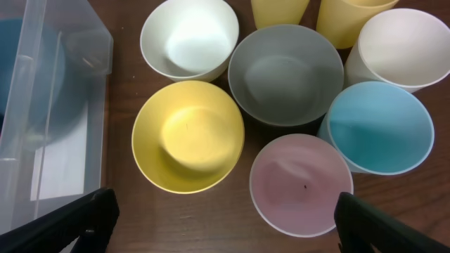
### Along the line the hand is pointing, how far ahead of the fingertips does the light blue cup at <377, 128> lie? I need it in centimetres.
That'd be 13.8 centimetres.

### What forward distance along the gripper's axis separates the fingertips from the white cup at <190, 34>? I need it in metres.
0.269 metres ahead.

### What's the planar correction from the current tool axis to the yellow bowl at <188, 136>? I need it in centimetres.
It's 4.4 centimetres left and 5.7 centimetres down in the gripper's frame.

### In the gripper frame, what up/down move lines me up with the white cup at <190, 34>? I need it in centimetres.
The TCP, moving up or down in the gripper's frame to center on the white cup at <190, 34>, needs to go 5.5 centimetres up.

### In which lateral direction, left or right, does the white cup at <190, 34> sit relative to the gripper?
Left!

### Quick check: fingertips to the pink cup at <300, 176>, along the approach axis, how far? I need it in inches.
Something like 5.2 inches.

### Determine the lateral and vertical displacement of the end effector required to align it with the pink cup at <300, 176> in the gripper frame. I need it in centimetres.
Aligning the claw with the pink cup at <300, 176> in the end effector's frame takes 8.4 centimetres right and 8.2 centimetres down.

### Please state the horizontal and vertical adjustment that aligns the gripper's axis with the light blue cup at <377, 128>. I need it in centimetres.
You'd move 15.7 centimetres right and 2.8 centimetres down.

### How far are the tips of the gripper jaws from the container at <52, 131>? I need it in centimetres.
18.6 centimetres, roughly.

